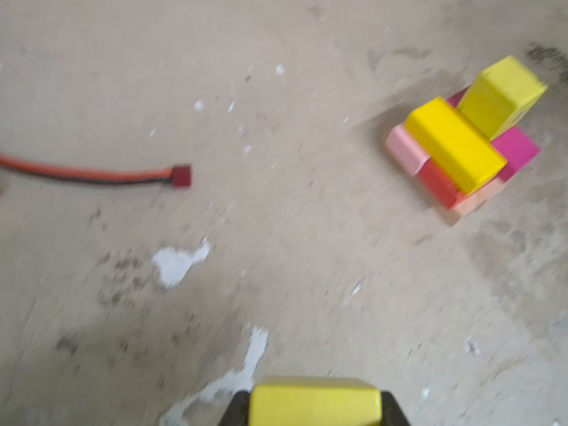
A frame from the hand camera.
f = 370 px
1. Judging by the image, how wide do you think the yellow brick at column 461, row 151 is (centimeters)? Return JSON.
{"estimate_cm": 3.2}
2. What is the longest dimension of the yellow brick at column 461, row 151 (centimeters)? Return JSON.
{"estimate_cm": 5.8}
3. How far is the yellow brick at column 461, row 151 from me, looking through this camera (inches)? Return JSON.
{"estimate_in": 8.6}
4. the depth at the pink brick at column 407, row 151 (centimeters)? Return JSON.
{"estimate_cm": 23.5}
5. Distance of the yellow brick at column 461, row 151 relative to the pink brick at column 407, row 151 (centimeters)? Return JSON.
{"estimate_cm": 3.3}
